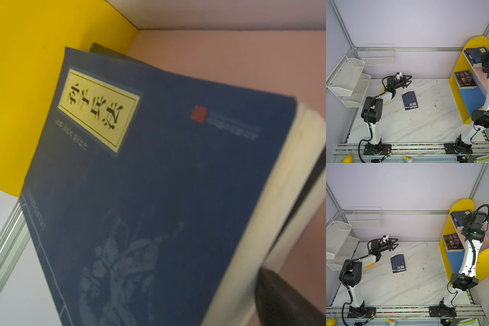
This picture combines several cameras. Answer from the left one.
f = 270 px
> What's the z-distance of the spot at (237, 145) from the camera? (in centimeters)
9 centimeters, roughly.
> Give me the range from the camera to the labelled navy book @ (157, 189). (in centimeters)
Close to 11 centimeters.
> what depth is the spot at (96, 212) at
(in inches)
About 6 inches.
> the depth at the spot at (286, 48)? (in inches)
The depth is 6 inches.
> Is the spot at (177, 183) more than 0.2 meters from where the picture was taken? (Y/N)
N
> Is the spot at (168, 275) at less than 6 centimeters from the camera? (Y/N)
N
